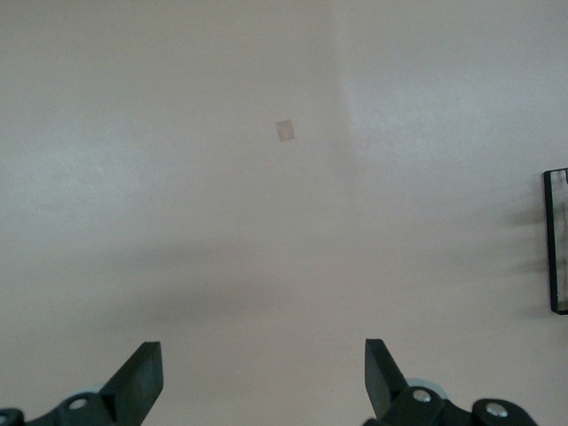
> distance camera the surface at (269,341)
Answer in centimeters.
55.3 centimeters
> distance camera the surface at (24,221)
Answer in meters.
0.543 meters
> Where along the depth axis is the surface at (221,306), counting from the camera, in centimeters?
54.9 centimeters
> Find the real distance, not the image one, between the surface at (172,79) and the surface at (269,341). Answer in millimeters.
434 millimeters
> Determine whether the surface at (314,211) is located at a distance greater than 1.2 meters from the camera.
No
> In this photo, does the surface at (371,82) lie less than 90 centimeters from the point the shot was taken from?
Yes
